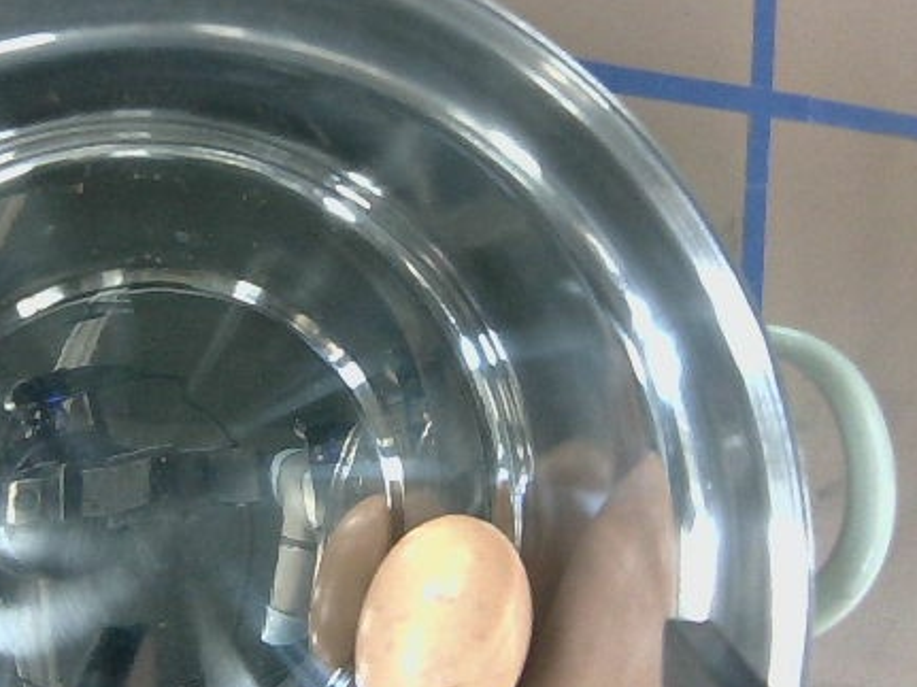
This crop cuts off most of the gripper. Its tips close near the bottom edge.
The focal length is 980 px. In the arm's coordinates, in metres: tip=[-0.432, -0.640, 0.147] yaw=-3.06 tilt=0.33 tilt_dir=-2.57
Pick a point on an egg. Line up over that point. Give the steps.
Egg: pixel (445, 615)
Where the gripper would land: (253, 537)
Offset right in the picture ~ 0.040 m
Offset up in the picture ~ -0.015 m
Picture right, in the arm's axes = (cos(yaw), sin(yaw)) = (cos(-3.06), sin(-3.06)) = (-0.997, -0.082)
Picture up, in the arm's axes = (-sin(yaw), cos(yaw)) = (0.082, -0.997)
Move = offset right * picture right + offset up * picture up = 0.040 * (-0.997, -0.082) + (-0.015) * (0.082, -0.997) = (-0.041, 0.012) m
Target = tip + move = (-0.432, -0.640) + (-0.041, 0.012) = (-0.473, -0.628) m
Length of the move = sqrt((-0.041)**2 + 0.012**2) = 0.043 m
Lined up before moving (within 0.02 m)? 0.043 >= 0.02, so no
